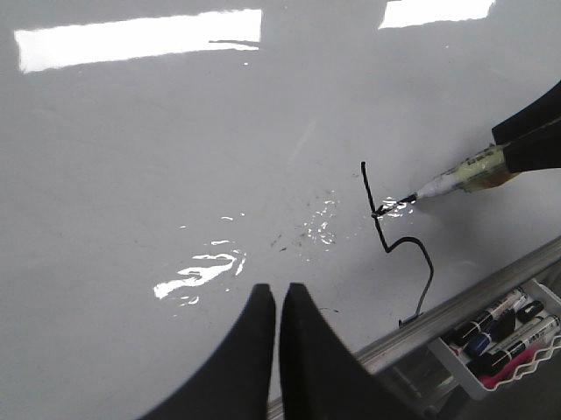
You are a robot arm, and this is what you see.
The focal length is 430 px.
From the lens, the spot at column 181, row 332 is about 9.3 in away.
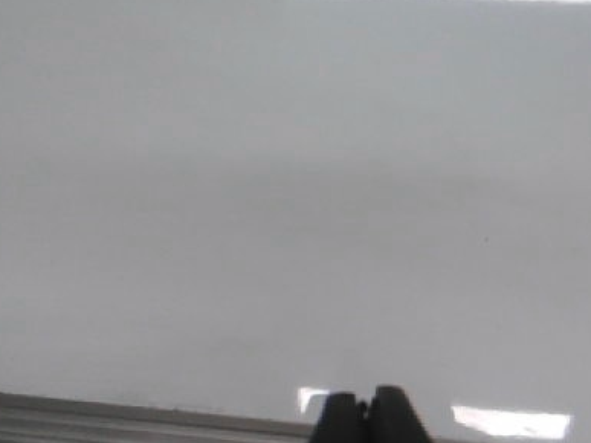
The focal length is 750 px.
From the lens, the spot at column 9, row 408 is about 7.3 in away.
